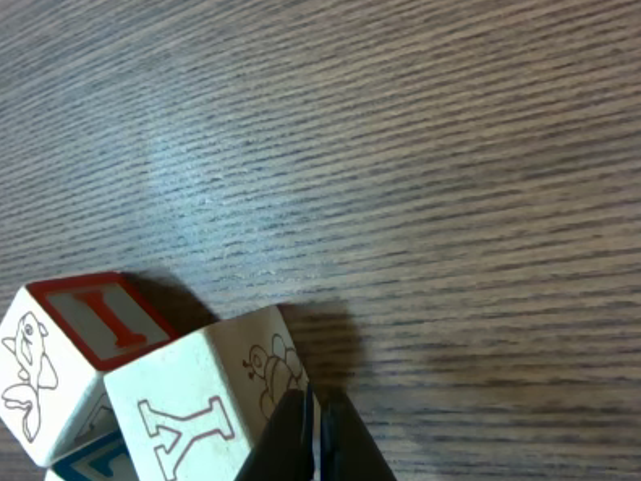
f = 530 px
Quick one: depth of point (454,148)?
Approx. 10.7 centimeters.
How far away from the viewer does point (402,324) sit?
Approx. 11.3 centimeters.
How far is point (594,300) from where the picture was taken?
Approx. 9.8 centimeters.
Could you work out the distance between point (402,324) and point (423,89)?
Approx. 5.0 centimeters.
What's the straight distance from point (594,300) over to point (454,148)?
Approx. 3.9 centimeters.
What's the length of the vector from point (530,177) to point (588,446)?
Approx. 5.2 centimeters.
Can you tell how far point (530,177) is from the camera?
Approx. 10.1 centimeters.
What is the depth value of point (496,383)?
Approx. 10.6 centimeters.
